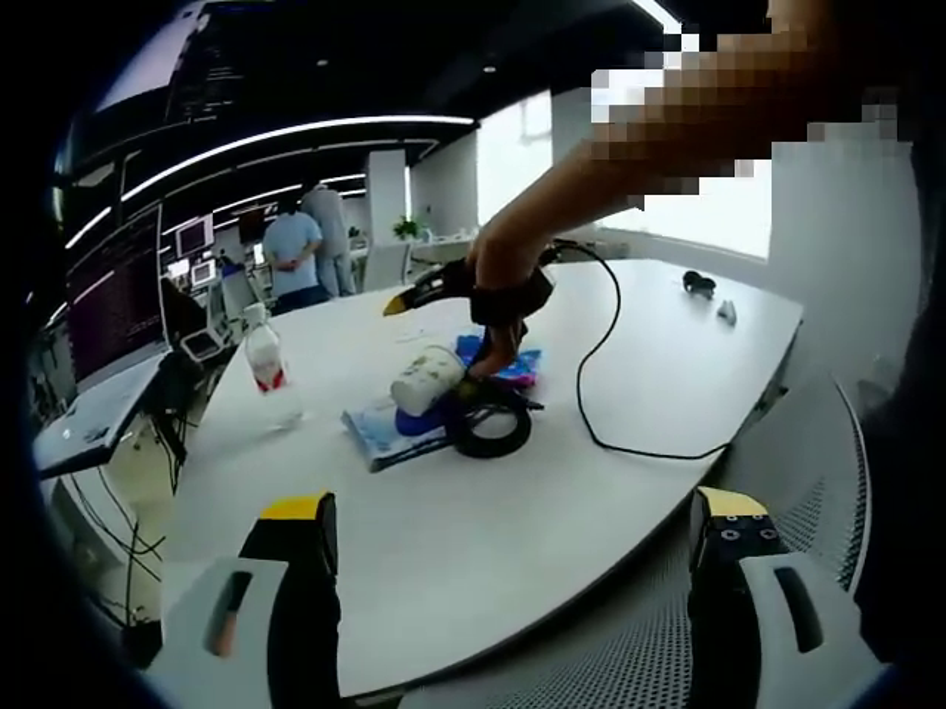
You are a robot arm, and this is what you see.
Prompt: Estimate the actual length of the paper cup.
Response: About 9.9 centimetres.

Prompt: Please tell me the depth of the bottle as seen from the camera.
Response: About 32.2 centimetres.

